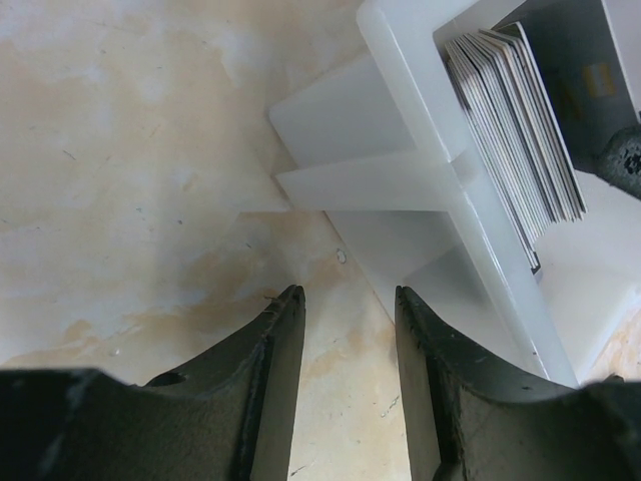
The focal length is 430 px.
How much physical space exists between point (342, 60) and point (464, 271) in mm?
93

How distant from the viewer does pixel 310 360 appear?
0.16m

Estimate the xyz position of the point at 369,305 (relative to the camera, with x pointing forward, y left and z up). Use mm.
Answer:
(172, -19, -26)

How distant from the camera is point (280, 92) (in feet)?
0.49

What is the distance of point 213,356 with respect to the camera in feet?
0.29

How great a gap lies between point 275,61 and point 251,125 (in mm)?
24

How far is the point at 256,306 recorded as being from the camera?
14.9cm

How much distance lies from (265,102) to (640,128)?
0.11 metres

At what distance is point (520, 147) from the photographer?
110mm

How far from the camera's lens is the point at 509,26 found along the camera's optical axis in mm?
111

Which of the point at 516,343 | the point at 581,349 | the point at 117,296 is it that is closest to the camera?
the point at 516,343

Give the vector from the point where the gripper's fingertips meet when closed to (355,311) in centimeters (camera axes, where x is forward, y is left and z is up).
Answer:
(2.0, -0.4, -0.8)

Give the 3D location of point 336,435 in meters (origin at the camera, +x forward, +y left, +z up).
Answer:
(0.168, -0.006, -0.076)

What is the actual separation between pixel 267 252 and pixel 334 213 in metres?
0.03

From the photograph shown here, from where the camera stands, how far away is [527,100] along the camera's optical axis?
0.11m

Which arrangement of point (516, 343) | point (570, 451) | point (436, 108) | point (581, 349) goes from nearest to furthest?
point (570, 451) < point (436, 108) < point (516, 343) < point (581, 349)

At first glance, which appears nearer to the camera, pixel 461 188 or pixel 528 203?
pixel 461 188

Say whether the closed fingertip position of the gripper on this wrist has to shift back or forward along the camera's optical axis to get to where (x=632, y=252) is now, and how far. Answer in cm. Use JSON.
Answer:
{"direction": "forward", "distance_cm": 4.7}

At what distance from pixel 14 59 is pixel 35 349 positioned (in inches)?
2.95

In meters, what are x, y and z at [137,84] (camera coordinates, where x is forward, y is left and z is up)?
(0.127, 0.053, 0.045)

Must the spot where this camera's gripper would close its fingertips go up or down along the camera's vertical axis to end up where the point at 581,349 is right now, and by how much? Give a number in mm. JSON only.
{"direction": "down", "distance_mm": 31}

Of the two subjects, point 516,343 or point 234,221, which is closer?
point 516,343

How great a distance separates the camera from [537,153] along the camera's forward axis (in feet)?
0.36

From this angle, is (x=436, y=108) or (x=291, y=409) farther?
(x=291, y=409)

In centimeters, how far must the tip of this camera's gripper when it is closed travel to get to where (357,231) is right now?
2.3

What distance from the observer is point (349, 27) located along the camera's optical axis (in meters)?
0.16

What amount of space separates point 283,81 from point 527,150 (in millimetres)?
83
